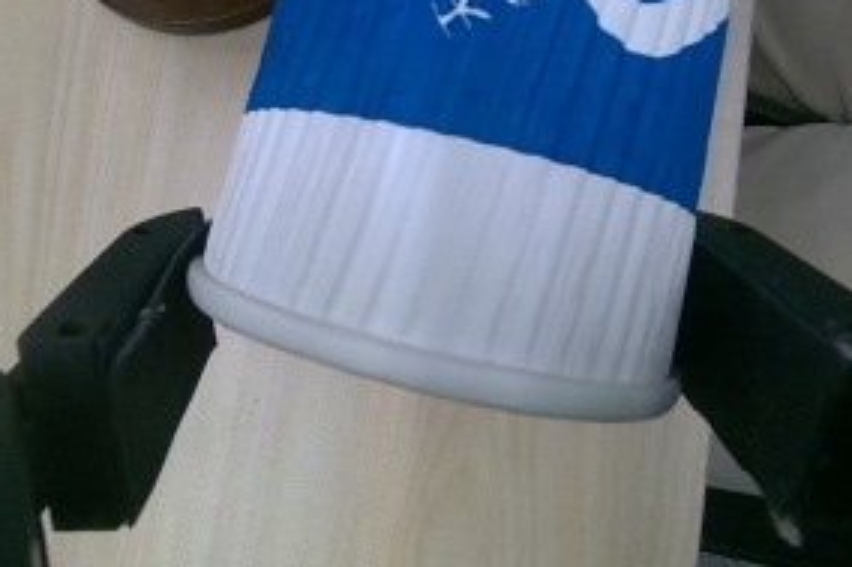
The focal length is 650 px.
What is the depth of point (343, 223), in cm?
6.9
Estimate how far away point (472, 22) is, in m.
0.068
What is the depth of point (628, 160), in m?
0.069
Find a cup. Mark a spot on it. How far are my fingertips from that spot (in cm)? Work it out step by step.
Where the fingertips would meet: at (425, 250), depth: about 11.4 cm
Cup: at (454, 229), depth: about 6.7 cm
Ahead = object depth - fingertip depth = 6.7 - 11.4 = -4.7 cm
Right of the fingertips: about -0.1 cm
Down from the fingertips: about -0.5 cm
Distance = sqrt(ahead^2 + right^2 + down^2) = sqrt((-4.7)^2 + (-0.1)^2 + (-0.5)^2) = 4.7 cm
